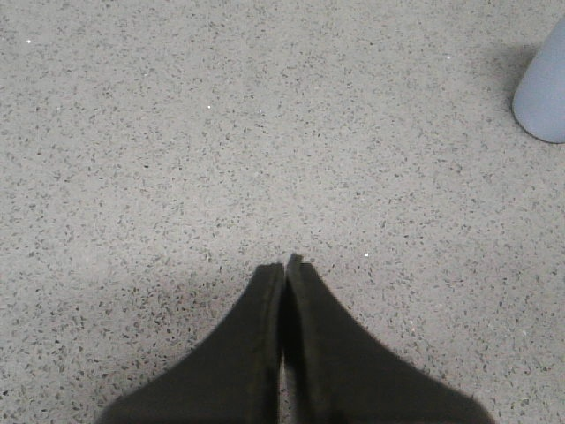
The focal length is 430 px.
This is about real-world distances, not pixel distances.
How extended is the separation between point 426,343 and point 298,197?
0.11 meters

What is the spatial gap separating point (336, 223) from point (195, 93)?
13.5cm

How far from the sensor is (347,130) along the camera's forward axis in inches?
12.08

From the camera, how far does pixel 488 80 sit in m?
0.34

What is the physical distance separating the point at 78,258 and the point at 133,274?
1.27 inches

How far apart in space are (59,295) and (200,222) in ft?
0.28

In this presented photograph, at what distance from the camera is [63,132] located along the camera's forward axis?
0.912ft

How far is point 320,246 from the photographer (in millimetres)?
265

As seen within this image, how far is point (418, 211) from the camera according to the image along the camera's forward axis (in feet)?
0.93

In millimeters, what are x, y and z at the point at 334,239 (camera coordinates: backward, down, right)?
(-268, 29, 32)

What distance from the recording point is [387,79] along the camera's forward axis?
333 millimetres

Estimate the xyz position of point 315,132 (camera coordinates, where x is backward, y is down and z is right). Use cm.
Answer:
(-30.2, -4.2, 2.3)

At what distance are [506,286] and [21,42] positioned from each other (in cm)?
36.2

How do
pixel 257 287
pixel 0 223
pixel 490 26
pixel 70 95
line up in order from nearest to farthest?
pixel 257 287, pixel 0 223, pixel 70 95, pixel 490 26

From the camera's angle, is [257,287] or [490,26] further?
[490,26]

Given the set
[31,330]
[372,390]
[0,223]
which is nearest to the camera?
[372,390]

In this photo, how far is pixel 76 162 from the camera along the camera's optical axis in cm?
27.0

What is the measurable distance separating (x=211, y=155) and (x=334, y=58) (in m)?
0.13

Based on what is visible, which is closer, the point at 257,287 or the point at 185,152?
the point at 257,287

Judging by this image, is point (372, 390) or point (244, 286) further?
point (244, 286)

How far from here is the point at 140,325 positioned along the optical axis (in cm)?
23.3

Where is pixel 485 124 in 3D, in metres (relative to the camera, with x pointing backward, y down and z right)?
(-0.325, -0.051, 0.151)

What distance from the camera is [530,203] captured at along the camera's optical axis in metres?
0.30
